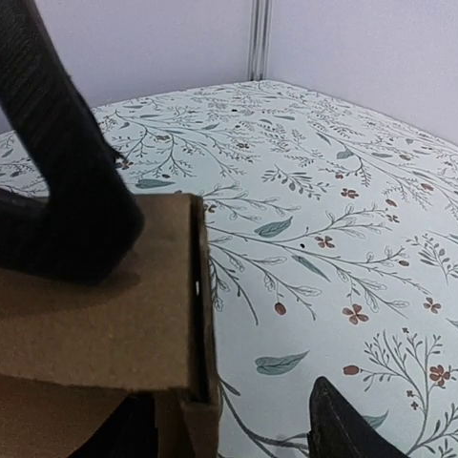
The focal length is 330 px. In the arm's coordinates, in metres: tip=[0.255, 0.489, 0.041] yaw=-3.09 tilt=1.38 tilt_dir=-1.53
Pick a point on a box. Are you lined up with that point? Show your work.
Box: at (64, 315)
Where the gripper would land, going straight down: (227, 428)
Offset right in the image: about -0.030 m
Offset up in the image: about -0.014 m (as if seen from straight overhead; perspective puts the point's pixel above the landing spot)
Image right, in the arm's axes = (cos(yaw), sin(yaw)) = (cos(-3.09), sin(-3.09)) = (-0.999, -0.052)
Image up, in the arm's axes = (-sin(yaw), cos(yaw)) = (0.052, -0.999)
Move = offset right * image right + offset up * image up = -0.030 * (-0.999, -0.052) + (-0.014) * (0.052, -0.999) = (0.029, 0.016) m
New position = tip + move = (0.255, 0.489) + (0.029, 0.016) = (0.284, 0.505) m
Distance to move = sqrt(0.029^2 + 0.016^2) = 0.033 m
Lined up (within 0.02 m)? 0.033 >= 0.02, so no
